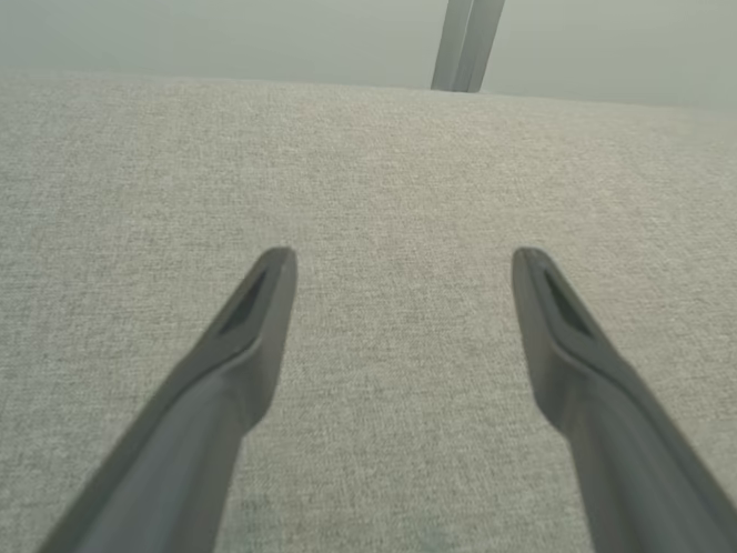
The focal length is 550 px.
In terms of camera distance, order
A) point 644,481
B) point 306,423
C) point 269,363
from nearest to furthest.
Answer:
point 644,481
point 269,363
point 306,423

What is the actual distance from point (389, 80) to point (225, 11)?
21.2cm

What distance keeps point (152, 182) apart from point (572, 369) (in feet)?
0.69

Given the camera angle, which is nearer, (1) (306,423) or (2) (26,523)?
(2) (26,523)

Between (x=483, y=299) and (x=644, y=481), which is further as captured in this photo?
(x=483, y=299)

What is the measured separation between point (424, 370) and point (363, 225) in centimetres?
7.6

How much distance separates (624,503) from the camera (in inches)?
2.44

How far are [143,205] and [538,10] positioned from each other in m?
0.61

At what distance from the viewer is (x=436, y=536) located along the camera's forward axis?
0.481ft

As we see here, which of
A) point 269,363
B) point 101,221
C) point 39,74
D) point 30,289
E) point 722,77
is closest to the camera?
point 269,363

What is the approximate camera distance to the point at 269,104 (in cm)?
32.1

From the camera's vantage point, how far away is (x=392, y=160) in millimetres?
280

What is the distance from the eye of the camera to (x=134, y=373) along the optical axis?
16.8 cm

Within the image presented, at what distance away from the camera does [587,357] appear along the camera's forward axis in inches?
2.99

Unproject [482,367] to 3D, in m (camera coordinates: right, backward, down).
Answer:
(0.039, -0.186, 0.031)

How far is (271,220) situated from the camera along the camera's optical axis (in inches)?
8.97

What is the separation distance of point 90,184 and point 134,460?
0.20m

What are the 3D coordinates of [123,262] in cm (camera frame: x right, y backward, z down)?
(-8.9, -19.9, -0.5)

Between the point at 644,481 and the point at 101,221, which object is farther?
the point at 101,221

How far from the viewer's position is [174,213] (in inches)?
8.81

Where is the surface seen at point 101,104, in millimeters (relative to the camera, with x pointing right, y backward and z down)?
(-148, -295, -95)

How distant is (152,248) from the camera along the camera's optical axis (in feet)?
0.68

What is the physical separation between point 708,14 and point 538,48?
0.25 metres
